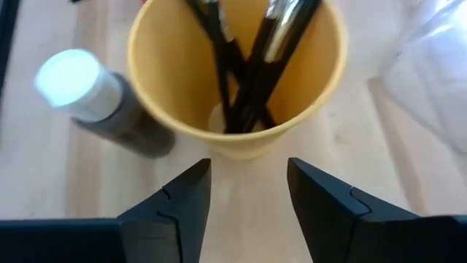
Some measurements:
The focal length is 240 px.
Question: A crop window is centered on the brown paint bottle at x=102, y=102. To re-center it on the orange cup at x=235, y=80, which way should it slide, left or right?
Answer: Right

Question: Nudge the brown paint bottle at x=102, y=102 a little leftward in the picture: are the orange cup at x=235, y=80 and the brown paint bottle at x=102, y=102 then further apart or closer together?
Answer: Further apart

